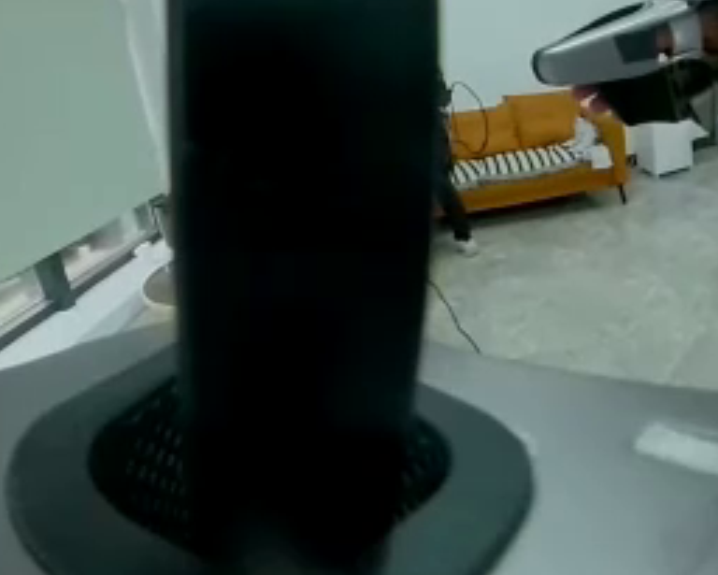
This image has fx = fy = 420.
The surface at (x=9, y=7) — depth in cm? Roughly is fine. Answer in JSON.
Answer:
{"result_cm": 111}
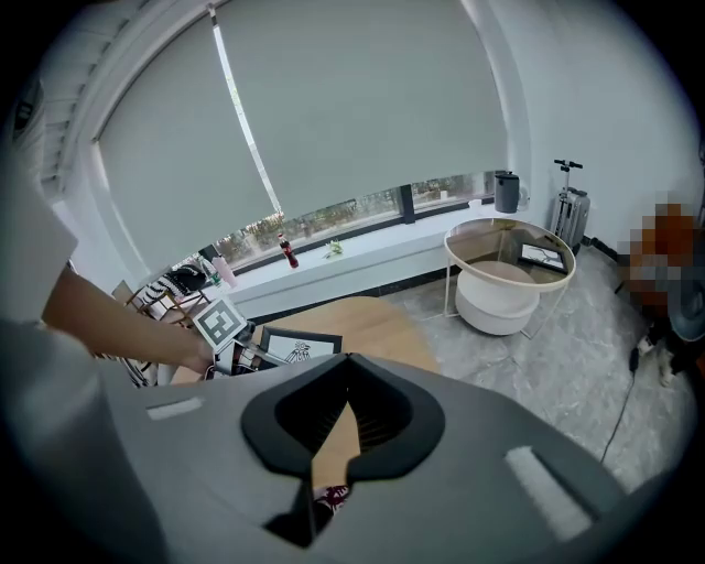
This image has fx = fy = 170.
The surface at (x=497, y=333) — depth in cm? Roughly is fine. Answer in JSON.
Answer:
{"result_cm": 65}
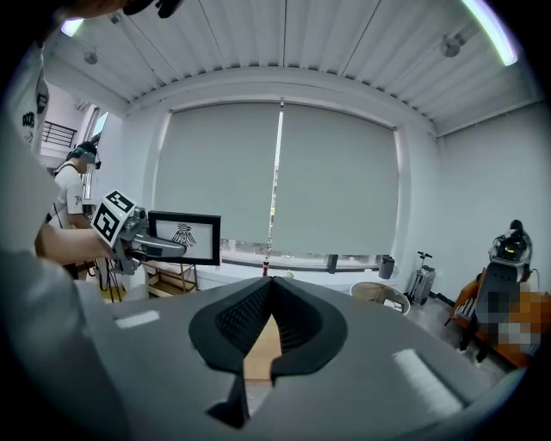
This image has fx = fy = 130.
The surface at (x=339, y=145) — depth in cm? Roughly is fine. Answer in JSON.
Answer:
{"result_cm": 142}
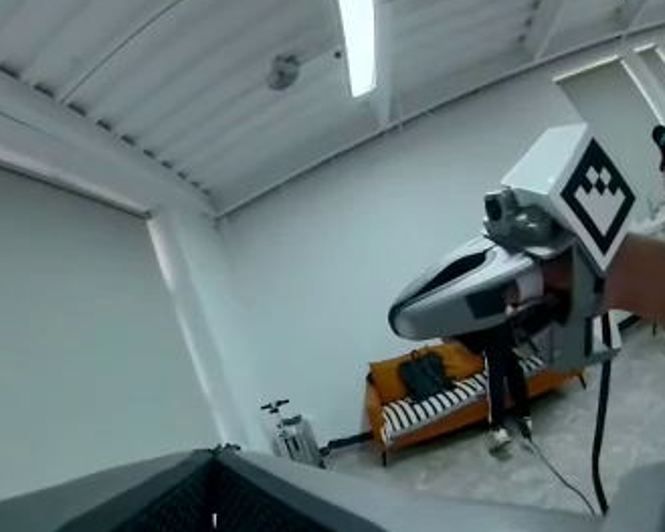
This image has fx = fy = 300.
The surface at (x=283, y=132) — depth in cm? Roughly is fine. Answer in JSON.
Answer:
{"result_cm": 278}
